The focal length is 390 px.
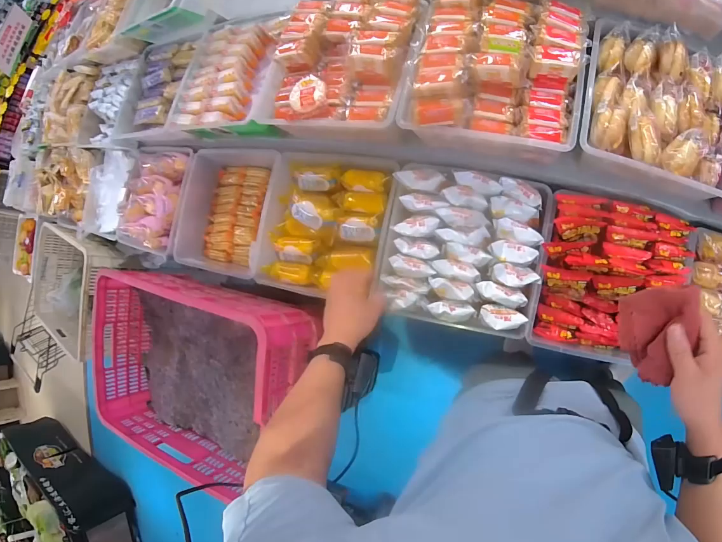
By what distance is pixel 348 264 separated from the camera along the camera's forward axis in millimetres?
809

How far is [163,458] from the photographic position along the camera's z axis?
2.580ft

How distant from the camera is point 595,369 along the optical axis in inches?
43.21

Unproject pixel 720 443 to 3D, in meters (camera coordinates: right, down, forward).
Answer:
(0.372, 0.186, 0.252)

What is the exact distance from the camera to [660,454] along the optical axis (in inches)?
12.28

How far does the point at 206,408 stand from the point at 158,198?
22.40 inches

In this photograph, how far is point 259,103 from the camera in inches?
29.73

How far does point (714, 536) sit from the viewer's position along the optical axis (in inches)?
8.25

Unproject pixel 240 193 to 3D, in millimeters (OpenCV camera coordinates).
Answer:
(-333, -207, 1014)

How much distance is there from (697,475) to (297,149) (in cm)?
90.3

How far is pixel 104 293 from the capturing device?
0.880 metres

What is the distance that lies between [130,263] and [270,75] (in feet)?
3.240

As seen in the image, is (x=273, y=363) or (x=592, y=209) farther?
(x=273, y=363)

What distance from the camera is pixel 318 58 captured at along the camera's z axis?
70.2 centimetres

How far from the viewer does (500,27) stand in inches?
21.35

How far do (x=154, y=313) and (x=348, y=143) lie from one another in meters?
0.697

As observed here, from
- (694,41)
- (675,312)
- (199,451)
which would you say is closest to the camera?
(675,312)

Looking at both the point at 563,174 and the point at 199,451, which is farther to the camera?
the point at 199,451

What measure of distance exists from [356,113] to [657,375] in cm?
62.8

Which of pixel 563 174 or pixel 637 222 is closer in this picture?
pixel 637 222

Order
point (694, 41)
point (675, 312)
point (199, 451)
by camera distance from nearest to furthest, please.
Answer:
point (675, 312) < point (694, 41) < point (199, 451)

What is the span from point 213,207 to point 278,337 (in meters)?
0.530

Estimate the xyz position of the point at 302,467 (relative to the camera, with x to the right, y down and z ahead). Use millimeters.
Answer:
(-84, 240, 445)
